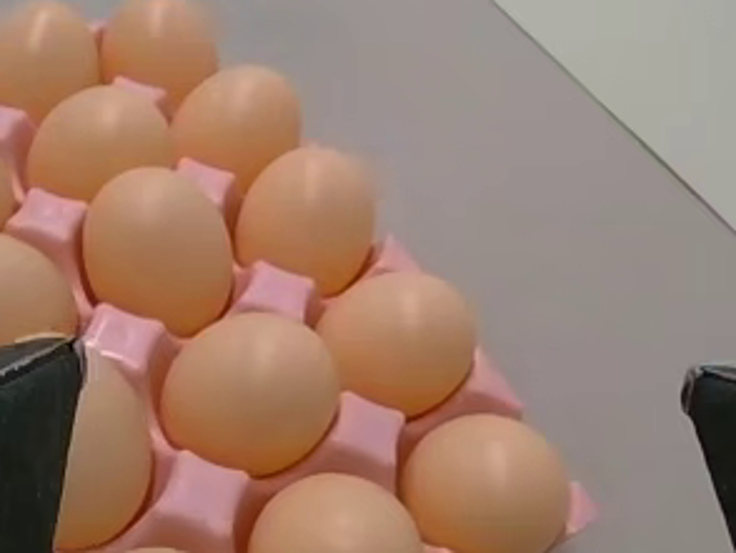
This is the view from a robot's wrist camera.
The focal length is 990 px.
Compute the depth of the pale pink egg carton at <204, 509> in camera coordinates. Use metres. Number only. 0.216
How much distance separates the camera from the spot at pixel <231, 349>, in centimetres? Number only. 23.5
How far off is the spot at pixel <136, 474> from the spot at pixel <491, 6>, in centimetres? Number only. 33.5
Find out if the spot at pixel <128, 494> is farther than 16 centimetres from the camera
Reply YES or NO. YES
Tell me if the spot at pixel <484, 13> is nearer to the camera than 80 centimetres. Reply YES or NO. YES
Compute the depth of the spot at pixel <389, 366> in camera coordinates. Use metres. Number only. 0.253
